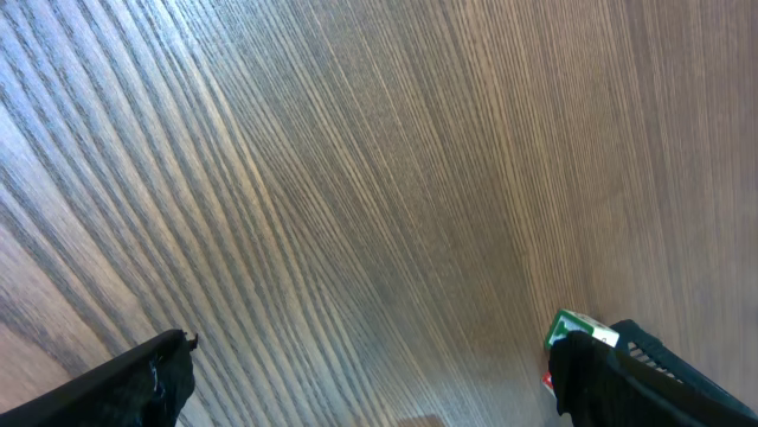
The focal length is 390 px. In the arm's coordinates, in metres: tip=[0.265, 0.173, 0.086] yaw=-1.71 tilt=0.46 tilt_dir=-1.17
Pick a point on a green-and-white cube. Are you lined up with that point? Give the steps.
Green-and-white cube: pixel (570, 320)
Where the gripper would land: (296, 240)
Error right in the image: about 0.185 m
Error up in the image: about -0.077 m
Image right, in the arm's axes = (cos(yaw), sin(yaw)) = (cos(-1.71), sin(-1.71)) = (-0.139, -0.990)
Image up, in the arm's axes = (-sin(yaw), cos(yaw)) = (0.990, -0.139)
Move = error right * image right + error up * image up = 0.185 * (-0.139, -0.990) + (-0.077) * (0.990, -0.139) = (-0.102, -0.172) m
New position = tip + move = (0.265, 0.173) + (-0.102, -0.172) = (0.163, 0.001) m
Length of the move = sqrt((-0.102)^2 + (-0.172)^2) = 0.200 m
Lined up (within 0.02 m)? 0.200 >= 0.02, so no
